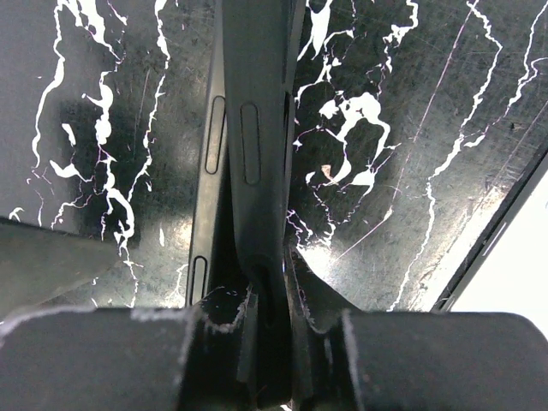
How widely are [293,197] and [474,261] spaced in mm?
87

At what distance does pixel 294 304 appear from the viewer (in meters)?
0.084

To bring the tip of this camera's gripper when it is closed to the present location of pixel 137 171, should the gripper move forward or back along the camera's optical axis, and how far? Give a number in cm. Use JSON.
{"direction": "forward", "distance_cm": 1.9}

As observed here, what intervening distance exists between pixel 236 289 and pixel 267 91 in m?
0.054

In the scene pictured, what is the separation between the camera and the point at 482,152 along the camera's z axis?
13.6 centimetres

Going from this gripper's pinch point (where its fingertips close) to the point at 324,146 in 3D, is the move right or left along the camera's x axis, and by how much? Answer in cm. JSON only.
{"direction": "right", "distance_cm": 2.2}

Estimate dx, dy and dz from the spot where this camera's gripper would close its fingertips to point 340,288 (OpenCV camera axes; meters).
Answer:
(0.034, 0.021, 0.020)

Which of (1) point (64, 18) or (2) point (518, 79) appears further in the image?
(1) point (64, 18)

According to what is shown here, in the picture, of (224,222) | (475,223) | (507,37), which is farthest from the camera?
(475,223)

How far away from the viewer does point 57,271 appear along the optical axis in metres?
0.158

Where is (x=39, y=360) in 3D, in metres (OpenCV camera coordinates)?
(-0.022, 0.014, 0.031)

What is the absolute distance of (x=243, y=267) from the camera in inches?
3.49

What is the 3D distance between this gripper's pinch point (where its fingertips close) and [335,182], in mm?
42

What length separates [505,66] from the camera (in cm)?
12.5

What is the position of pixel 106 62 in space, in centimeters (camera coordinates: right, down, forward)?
(-7.8, -6.7, 15.2)

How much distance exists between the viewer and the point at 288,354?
0.102m

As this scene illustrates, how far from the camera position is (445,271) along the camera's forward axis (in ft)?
0.513

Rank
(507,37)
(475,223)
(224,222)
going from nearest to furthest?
(224,222) → (507,37) → (475,223)

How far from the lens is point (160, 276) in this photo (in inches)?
7.38

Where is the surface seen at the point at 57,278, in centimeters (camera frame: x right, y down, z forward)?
(-10.6, 3.3, 16.0)

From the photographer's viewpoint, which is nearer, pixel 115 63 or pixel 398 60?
pixel 398 60

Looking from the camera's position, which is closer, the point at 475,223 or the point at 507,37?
the point at 507,37

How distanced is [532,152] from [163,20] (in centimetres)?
16.1

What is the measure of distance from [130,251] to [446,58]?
6.98 inches

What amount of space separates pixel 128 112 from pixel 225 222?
99mm

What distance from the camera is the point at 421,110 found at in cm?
13.5

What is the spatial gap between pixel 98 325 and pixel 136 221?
0.512 ft
